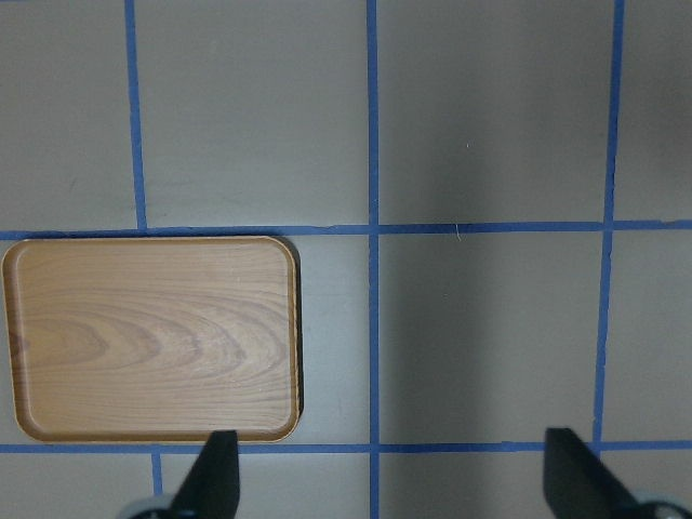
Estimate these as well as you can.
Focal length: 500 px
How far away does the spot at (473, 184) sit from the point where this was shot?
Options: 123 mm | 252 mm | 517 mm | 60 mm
517 mm
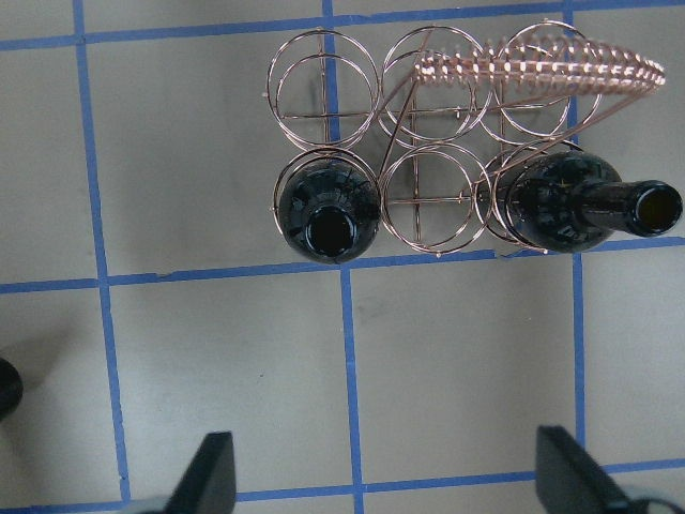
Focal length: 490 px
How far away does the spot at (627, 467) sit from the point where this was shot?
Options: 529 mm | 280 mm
529 mm
